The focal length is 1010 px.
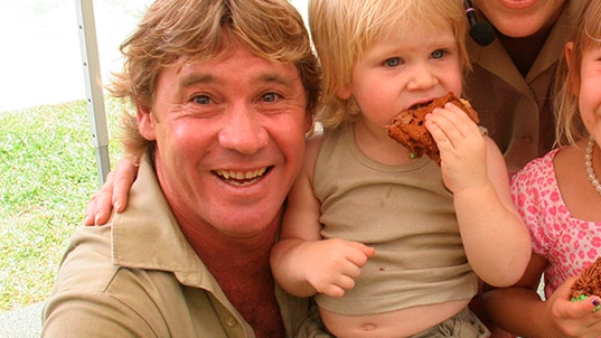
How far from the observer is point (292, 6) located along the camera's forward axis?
2045 millimetres

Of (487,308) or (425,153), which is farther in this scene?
(487,308)

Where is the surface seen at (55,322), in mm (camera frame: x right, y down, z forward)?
(-413, 263, 1800)

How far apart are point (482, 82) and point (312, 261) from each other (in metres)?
0.84

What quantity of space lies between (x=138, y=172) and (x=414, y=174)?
1.85 feet

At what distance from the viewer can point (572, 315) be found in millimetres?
1771

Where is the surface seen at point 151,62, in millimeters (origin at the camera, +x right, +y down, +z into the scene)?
(-275, -201, 1955)

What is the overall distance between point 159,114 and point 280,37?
28cm

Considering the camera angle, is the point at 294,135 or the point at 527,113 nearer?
the point at 294,135

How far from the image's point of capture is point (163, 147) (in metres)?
1.98

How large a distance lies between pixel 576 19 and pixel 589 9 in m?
0.47

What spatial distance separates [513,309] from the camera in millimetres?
2062

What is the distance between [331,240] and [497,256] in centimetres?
32

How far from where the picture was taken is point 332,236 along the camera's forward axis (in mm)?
2045

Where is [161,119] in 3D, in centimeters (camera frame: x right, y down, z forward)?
(-26, -9, 198)

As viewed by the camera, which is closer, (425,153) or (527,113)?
(425,153)

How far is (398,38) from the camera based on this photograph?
189 cm

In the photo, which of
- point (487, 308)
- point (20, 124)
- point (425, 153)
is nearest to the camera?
point (425, 153)

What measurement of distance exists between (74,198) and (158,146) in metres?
3.87

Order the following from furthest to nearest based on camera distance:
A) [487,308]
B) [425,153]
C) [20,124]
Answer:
[20,124] → [487,308] → [425,153]

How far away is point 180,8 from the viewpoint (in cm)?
191

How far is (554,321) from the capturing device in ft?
6.08

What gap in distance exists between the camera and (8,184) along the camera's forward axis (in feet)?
20.0
